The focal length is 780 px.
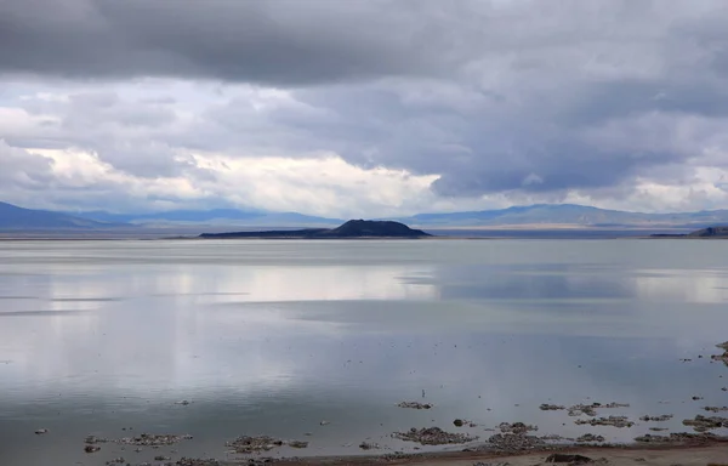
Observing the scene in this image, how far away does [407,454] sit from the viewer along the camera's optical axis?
2223cm

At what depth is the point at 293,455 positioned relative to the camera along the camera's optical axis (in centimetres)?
2230

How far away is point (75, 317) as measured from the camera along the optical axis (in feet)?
183

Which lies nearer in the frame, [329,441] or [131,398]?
[329,441]

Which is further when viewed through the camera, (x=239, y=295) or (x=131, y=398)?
(x=239, y=295)

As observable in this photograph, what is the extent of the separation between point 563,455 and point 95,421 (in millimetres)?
15128

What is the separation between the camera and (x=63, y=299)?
6944 centimetres

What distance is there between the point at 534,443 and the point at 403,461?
4358mm

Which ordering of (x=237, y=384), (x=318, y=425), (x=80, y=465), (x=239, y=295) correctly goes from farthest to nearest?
(x=239, y=295) → (x=237, y=384) → (x=318, y=425) → (x=80, y=465)

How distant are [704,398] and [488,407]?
848 cm

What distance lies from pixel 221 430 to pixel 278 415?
2.58 metres

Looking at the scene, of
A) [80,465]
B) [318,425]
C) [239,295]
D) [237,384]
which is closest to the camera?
[80,465]

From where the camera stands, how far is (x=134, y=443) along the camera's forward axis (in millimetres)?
23141

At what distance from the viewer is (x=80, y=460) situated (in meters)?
21.7

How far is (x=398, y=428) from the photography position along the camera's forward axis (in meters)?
25.2

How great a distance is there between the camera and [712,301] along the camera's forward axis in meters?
68.6

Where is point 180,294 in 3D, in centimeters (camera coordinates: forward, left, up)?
(7581, 1790, -597)

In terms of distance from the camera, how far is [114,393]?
30219 mm

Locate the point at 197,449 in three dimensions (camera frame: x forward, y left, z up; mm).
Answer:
(22734, 4872, -6325)

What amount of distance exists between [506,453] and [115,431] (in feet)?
39.8

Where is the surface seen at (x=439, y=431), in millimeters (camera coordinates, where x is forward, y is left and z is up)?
(24469, -2383, -6235)

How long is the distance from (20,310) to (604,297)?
5082 cm

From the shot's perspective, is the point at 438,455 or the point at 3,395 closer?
the point at 438,455
